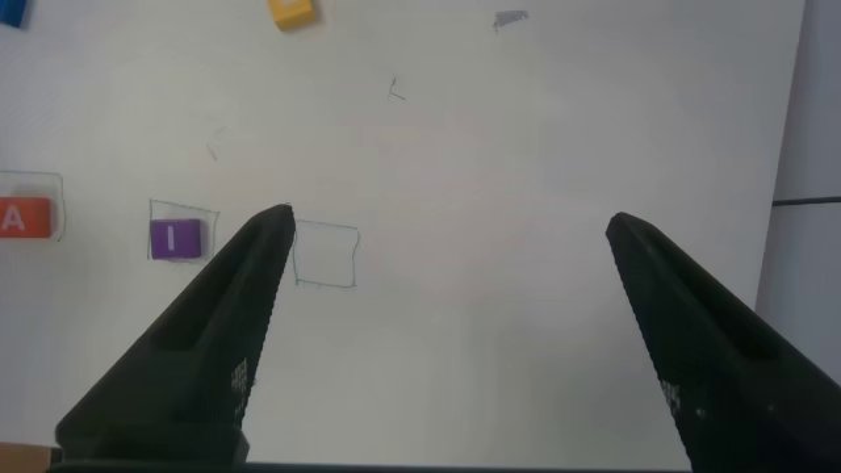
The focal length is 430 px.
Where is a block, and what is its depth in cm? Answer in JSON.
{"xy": [176, 234], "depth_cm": 31.1}
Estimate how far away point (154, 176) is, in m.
0.32
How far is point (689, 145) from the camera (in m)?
0.34
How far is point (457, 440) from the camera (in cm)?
35.1
